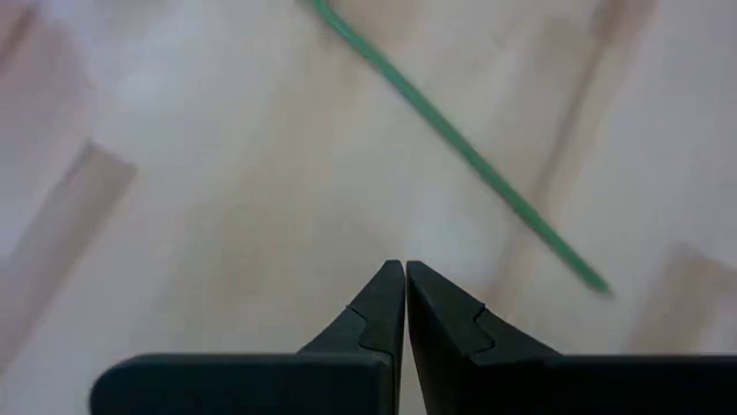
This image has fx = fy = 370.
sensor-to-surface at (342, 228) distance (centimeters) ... 14.4
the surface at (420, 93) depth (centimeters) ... 15.4
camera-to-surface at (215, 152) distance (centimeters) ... 14.6
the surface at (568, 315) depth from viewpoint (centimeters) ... 14.5
